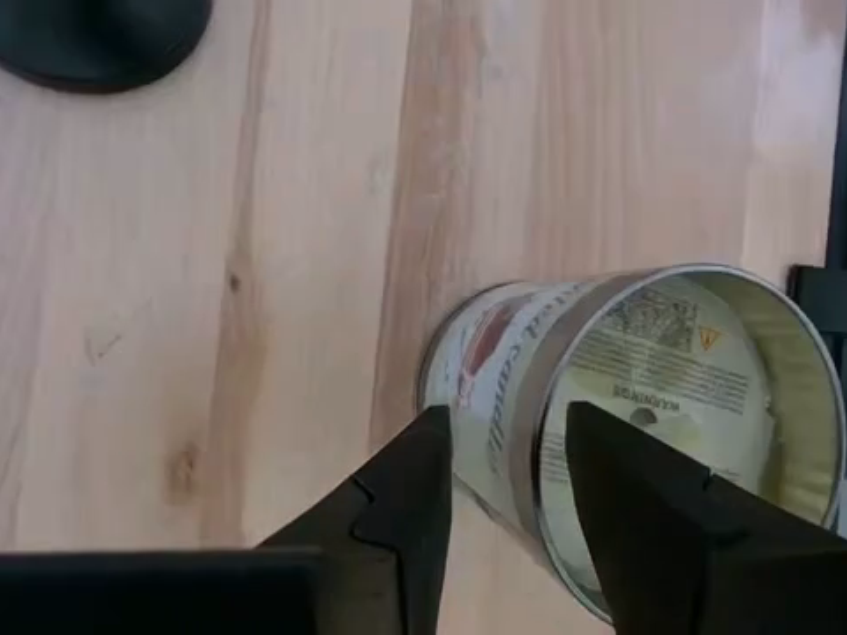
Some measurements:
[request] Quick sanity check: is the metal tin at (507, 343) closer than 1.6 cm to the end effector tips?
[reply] No
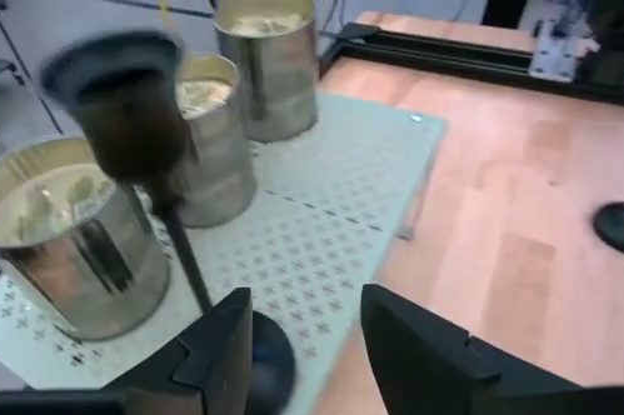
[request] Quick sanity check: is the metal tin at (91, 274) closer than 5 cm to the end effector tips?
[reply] No
